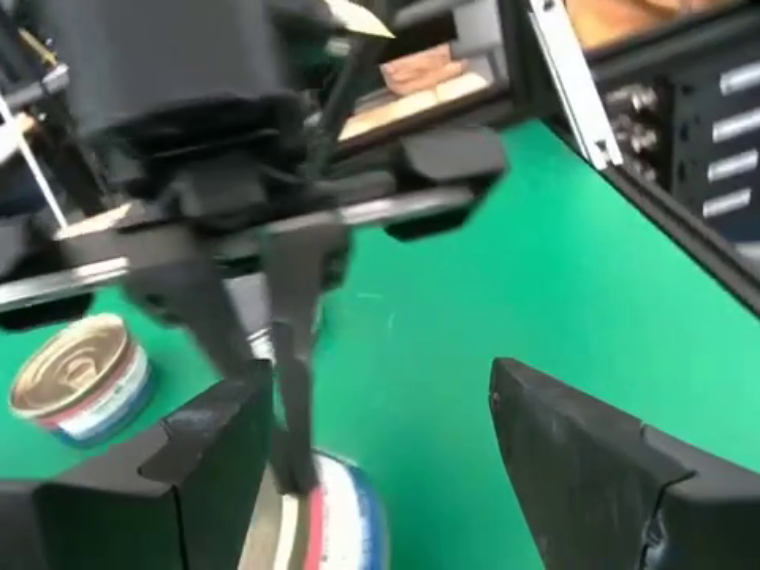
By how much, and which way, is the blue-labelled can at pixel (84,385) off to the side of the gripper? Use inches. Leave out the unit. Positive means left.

+6.7

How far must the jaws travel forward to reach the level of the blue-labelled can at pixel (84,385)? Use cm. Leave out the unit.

18.3

